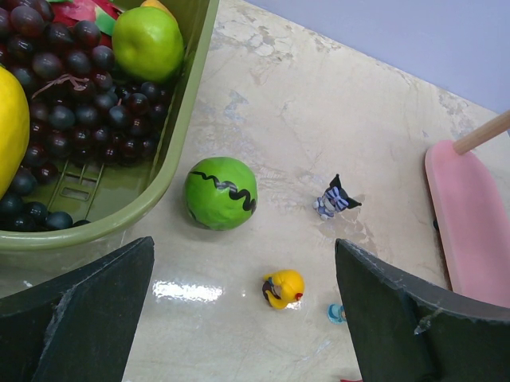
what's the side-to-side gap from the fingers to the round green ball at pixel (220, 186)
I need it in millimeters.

left by 30 mm

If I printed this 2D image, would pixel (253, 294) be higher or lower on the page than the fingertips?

lower

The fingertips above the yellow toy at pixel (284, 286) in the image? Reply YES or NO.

YES

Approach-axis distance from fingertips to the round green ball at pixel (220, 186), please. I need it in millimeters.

about 129 mm

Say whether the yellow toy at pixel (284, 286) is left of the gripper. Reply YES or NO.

NO

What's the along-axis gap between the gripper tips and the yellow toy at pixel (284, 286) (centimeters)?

about 6.0 cm

